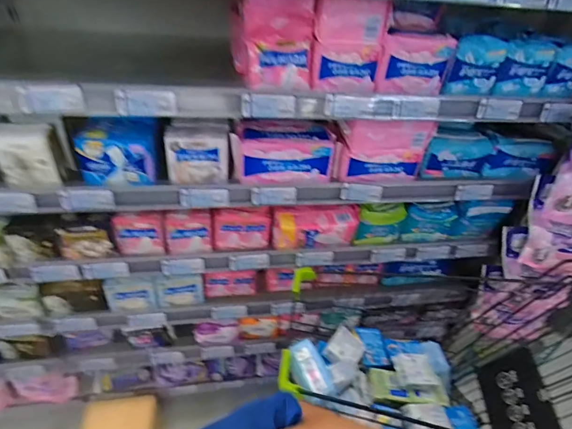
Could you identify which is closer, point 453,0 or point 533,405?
point 453,0

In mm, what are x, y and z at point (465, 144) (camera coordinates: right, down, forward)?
(411, -160, 845)

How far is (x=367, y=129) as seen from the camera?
0.720m

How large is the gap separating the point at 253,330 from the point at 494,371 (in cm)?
66.4

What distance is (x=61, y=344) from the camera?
1063 millimetres

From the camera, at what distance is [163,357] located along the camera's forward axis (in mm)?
1123

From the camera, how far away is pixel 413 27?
0.713 metres

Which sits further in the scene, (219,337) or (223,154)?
(219,337)

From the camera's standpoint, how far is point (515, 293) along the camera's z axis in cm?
94.6

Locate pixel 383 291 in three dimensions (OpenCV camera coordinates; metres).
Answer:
(0.291, 0.231, 1.104)

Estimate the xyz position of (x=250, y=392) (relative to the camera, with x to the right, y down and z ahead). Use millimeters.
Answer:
(-128, 637, 1324)

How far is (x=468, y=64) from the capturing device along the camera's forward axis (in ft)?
2.207

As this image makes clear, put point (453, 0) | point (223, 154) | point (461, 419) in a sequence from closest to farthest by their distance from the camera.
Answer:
1. point (453, 0)
2. point (223, 154)
3. point (461, 419)

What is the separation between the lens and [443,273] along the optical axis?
110.7 cm

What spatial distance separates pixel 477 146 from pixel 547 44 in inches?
9.11

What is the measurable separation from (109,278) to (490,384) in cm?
96.6

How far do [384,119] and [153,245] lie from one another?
57.0 centimetres

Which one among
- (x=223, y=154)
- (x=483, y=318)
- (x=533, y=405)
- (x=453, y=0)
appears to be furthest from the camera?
(x=483, y=318)

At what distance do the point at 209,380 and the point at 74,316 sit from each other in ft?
1.703

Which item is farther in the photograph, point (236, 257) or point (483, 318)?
point (483, 318)

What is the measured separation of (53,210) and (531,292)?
112.8cm

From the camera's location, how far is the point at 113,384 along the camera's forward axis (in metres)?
1.217

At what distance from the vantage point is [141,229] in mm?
830
